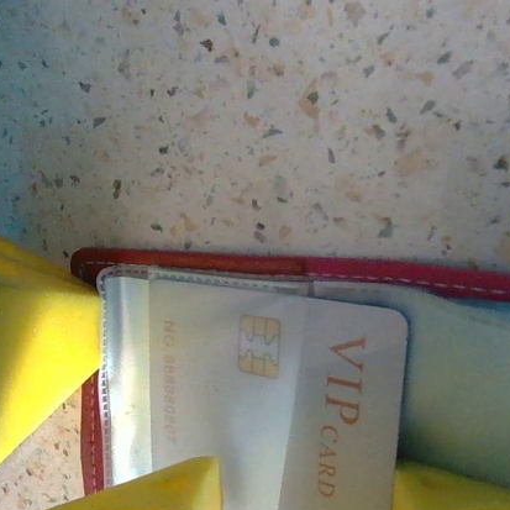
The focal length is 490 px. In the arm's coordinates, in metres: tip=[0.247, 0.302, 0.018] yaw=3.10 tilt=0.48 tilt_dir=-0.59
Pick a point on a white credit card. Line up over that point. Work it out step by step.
White credit card: pixel (277, 383)
Where the gripper would land: (297, 480)
Offset right in the image ~ -0.006 m
Offset up in the image ~ 0.018 m
Image right, in the arm's axes = (cos(yaw), sin(yaw)) = (cos(3.10), sin(3.10)) = (-0.999, 0.042)
Image up, in the arm's axes = (-sin(yaw), cos(yaw)) = (-0.042, -0.999)
Move = offset right * image right + offset up * image up = -0.006 * (-0.999, 0.042) + 0.018 * (-0.042, -0.999) = (0.005, -0.018) m
Goal = tip + move = (0.247, 0.302) + (0.005, -0.018) = (0.252, 0.284) m
Length of the move = sqrt(0.005**2 + (-0.018)**2) = 0.019 m
Lined up to begin with (within 0.02 m)? 0.019 < 0.02, so yes
